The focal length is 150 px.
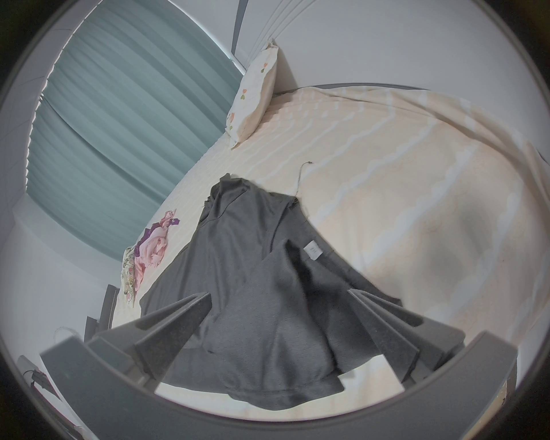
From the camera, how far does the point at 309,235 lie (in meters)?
0.165

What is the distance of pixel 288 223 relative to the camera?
0.618 feet

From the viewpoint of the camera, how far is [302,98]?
1.424 ft

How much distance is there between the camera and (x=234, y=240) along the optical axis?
23.2 centimetres

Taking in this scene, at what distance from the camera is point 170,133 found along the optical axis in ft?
3.708

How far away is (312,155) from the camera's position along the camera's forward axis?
0.242 meters

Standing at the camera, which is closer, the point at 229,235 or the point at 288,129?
the point at 229,235

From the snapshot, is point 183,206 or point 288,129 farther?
point 183,206

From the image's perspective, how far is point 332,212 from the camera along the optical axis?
0.164 metres

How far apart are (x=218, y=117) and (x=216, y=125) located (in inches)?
3.22

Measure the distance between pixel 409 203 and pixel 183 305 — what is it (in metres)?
0.196

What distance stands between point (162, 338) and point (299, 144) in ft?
1.104

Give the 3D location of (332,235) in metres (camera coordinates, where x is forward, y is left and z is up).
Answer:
(0.150, -0.062, -0.016)

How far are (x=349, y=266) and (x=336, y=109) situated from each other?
0.347 m

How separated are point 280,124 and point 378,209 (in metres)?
0.424

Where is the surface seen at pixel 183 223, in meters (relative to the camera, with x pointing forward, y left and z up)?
(0.465, 0.314, -0.012)

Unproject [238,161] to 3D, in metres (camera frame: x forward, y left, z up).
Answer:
(0.433, 0.109, 0.182)

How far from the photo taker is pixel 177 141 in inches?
47.58

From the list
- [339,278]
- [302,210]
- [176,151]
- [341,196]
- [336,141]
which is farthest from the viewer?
[176,151]

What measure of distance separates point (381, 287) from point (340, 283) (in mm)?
35

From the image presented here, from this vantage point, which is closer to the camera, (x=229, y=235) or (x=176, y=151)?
(x=229, y=235)

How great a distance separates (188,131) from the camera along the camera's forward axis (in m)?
1.196

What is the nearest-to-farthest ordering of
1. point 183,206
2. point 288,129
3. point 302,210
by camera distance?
1. point 302,210
2. point 288,129
3. point 183,206
